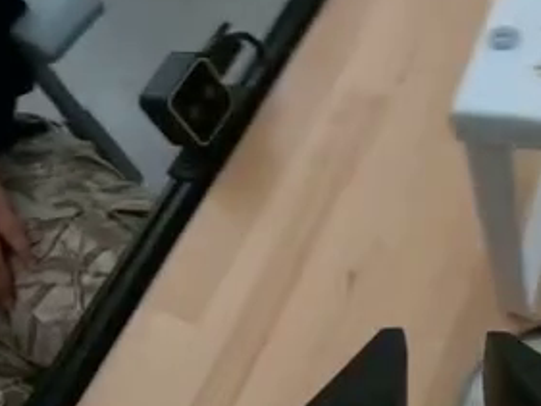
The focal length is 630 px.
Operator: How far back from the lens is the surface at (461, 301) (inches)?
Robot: 12.0 inches
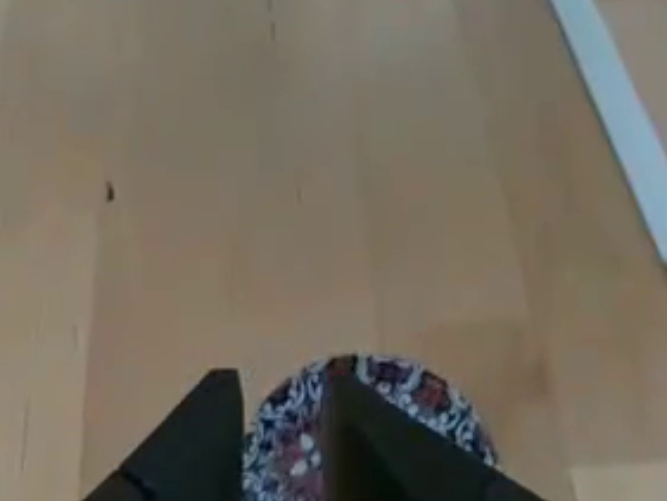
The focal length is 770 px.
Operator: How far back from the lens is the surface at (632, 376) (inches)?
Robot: 9.5 inches
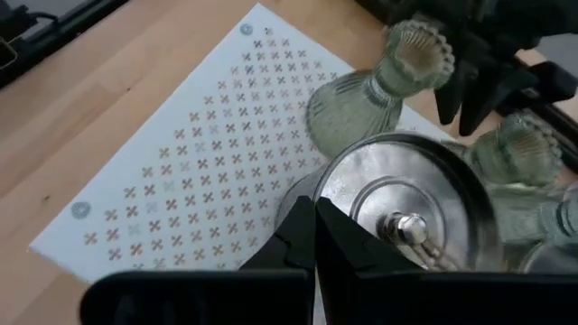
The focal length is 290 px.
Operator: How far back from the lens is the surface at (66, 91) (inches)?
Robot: 13.2 inches
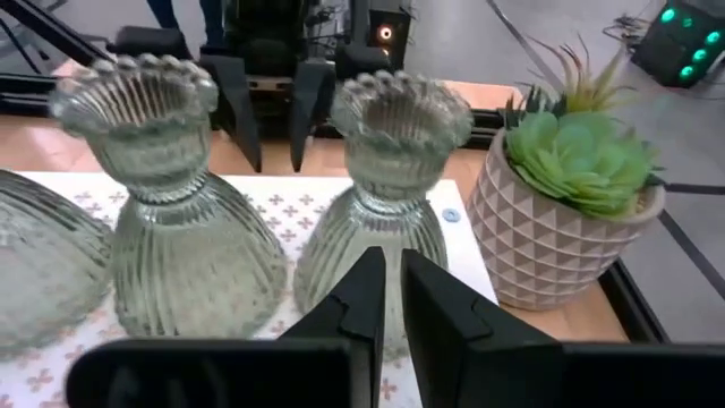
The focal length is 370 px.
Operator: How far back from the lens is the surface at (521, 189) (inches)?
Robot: 10.5 inches
